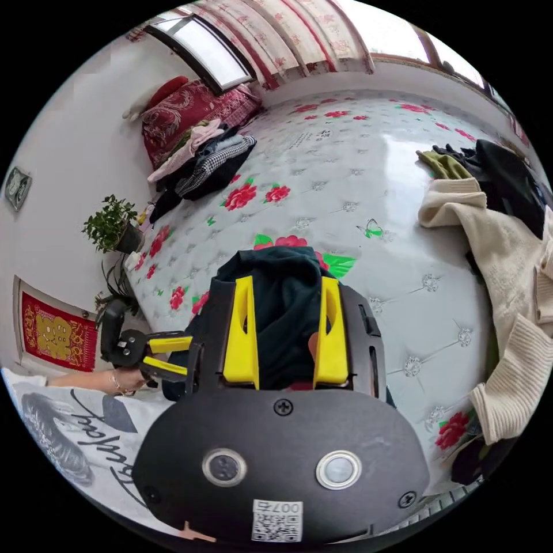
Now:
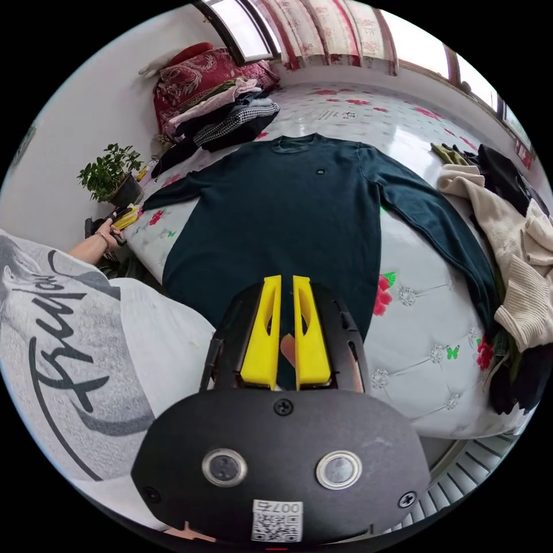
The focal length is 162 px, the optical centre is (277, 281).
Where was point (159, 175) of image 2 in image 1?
[155, 221]
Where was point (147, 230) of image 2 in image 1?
[145, 282]
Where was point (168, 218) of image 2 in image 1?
[159, 274]
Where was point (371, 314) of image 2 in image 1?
hidden
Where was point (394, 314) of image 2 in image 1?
hidden
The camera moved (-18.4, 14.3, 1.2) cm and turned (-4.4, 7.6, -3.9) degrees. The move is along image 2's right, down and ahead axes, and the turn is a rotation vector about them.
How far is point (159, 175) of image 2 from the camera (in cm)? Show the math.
In image 1: (155, 221)
Lens distortion: too large to triangulate
Depth: about 81.7 cm
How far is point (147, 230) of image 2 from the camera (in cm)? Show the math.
In image 1: (145, 282)
Lens distortion: too large to triangulate
Depth: about 58.6 cm
